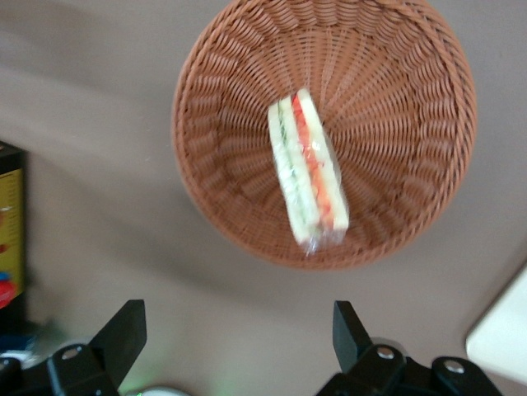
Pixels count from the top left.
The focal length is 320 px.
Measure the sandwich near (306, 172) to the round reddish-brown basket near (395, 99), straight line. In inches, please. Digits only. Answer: 5.1
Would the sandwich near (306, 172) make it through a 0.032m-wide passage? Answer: No
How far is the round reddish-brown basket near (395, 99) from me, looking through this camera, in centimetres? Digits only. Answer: 32.6
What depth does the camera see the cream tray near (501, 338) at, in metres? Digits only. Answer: 0.425
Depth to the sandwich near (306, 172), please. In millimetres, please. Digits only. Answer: 289
